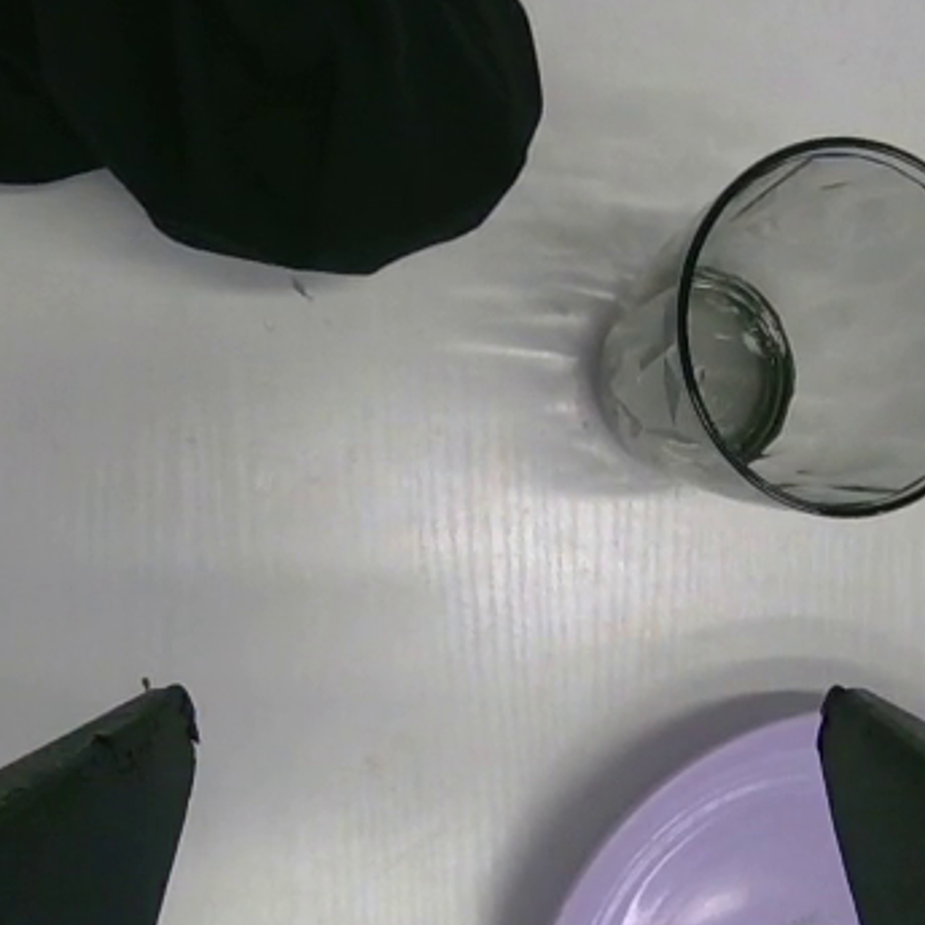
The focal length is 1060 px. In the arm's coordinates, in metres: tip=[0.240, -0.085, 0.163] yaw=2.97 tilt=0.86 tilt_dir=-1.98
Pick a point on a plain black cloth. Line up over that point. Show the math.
Plain black cloth: pixel (310, 95)
Going straight down, the gripper lands at: (370, 622)
Error right in the image ~ -0.021 m
Error up in the image ~ 0.115 m
Image right, in the arm's axes = (cos(yaw), sin(yaw)) = (cos(2.97), sin(2.97)) = (-0.985, 0.171)
Image up, in the arm's axes = (-sin(yaw), cos(yaw)) = (-0.171, -0.985)
Move = error right * image right + error up * image up = -0.021 * (-0.985, 0.171) + 0.115 * (-0.171, -0.985) = (0.001, -0.117) m
New position = tip + move = (0.240, -0.085) + (0.001, -0.117) = (0.241, -0.202) m
Length of the move = sqrt(0.001**2 + (-0.117)**2) = 0.117 m
Already lined up (within 0.02 m)? 0.117 >= 0.02, so no
